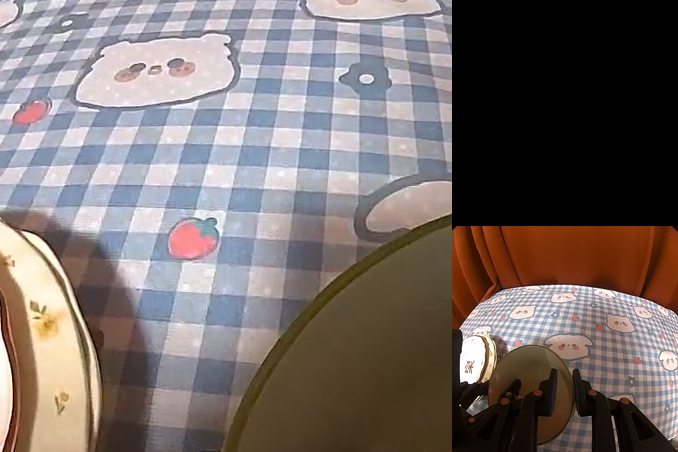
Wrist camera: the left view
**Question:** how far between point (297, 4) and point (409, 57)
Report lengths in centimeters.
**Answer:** 9.7 cm

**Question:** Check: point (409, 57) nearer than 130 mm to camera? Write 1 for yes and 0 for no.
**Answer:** 0

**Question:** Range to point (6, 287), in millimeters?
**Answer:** 180 mm

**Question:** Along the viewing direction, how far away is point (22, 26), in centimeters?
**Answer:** 39.8 cm

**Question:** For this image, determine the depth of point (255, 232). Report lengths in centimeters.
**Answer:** 23.5 cm

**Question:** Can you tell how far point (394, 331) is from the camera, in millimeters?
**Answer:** 108 mm

